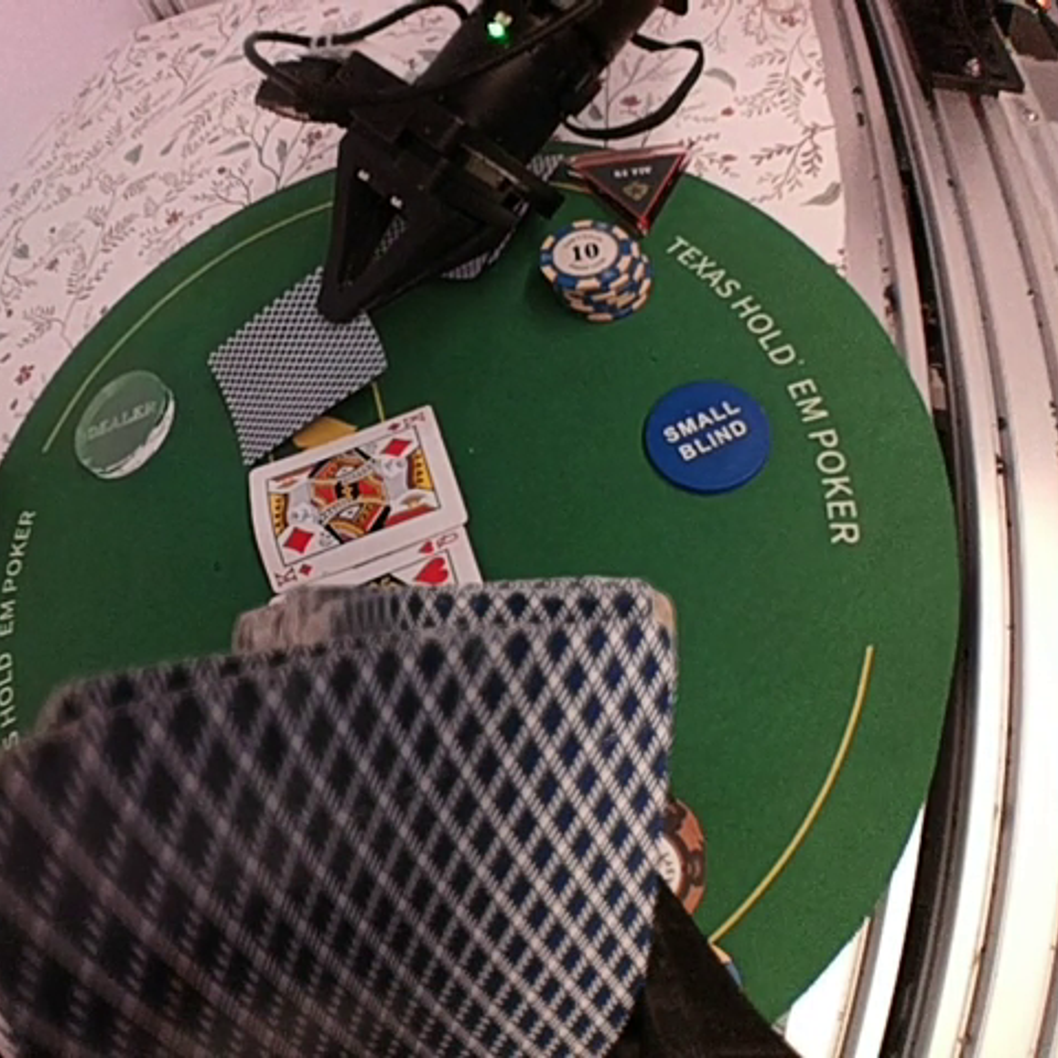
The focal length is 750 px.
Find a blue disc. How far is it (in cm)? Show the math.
Position in the image: (704, 435)
Edges: (644, 438), (770, 438)
Size in pixels = 770 - 644 = 126 px
Real size ≈ 4.8 cm
Distance = focal length · real size / size in pixels = 750 · 4.8 / 126 = 28.6 cm
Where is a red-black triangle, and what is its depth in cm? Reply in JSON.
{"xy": [631, 177], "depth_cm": 34.1}
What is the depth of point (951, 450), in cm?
26.0
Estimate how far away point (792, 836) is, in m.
0.210
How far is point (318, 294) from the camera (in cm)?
33.0
